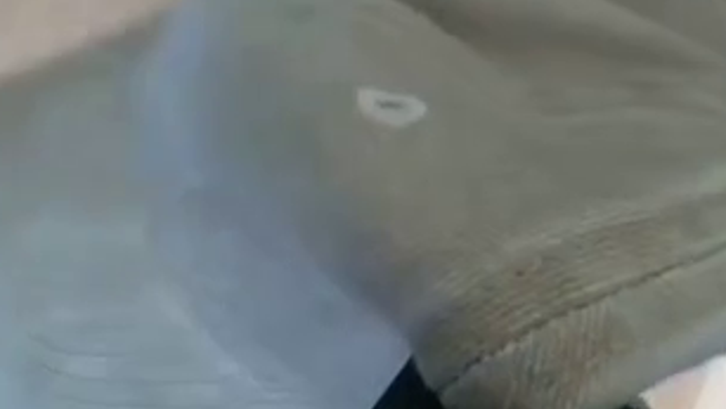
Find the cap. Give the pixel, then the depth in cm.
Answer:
[341,117], 10.4 cm

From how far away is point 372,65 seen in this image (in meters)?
0.108

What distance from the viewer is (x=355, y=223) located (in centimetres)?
9.7

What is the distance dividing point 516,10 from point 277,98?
0.037 meters

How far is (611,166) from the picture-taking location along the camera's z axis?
95 millimetres

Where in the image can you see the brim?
(83,329)

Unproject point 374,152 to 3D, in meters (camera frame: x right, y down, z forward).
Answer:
(0.002, -0.007, 0.100)

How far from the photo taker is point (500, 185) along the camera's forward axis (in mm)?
94

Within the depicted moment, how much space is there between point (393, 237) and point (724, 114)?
48 millimetres

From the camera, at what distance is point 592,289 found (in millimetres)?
83

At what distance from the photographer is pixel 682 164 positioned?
96 millimetres

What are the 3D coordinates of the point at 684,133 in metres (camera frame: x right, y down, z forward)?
(0.042, -0.009, 0.099)

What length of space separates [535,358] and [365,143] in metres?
0.037

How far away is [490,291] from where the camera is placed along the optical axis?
8.4 cm

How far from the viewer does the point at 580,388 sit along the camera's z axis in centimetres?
7.7
